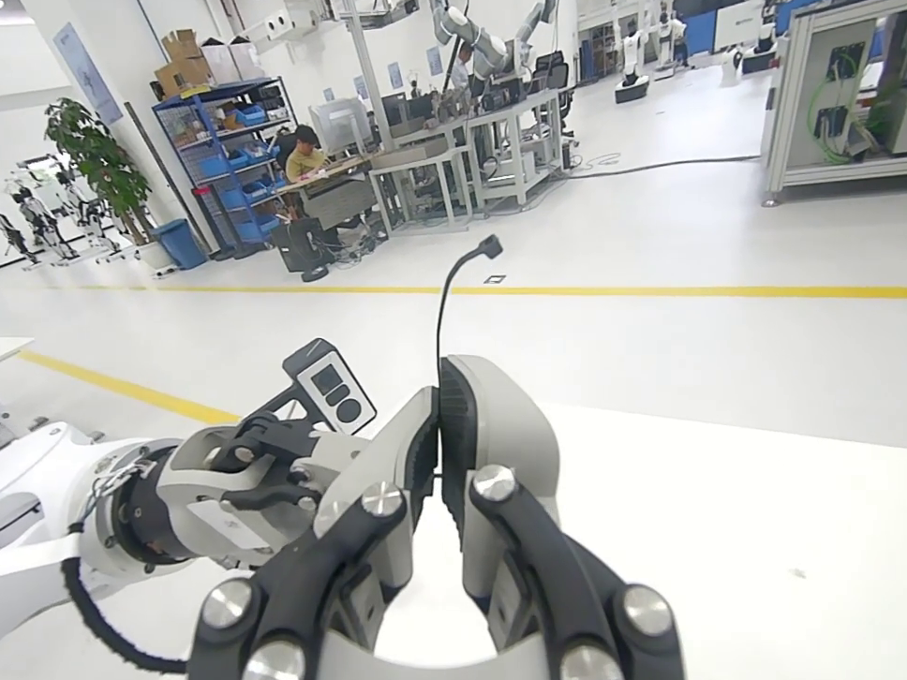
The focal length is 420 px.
### Which object has the greater depth, the metal-frame rack or the potted plant?
The potted plant is the more distant one.

### how wide the potted plant is?
Around 0.54 m across.

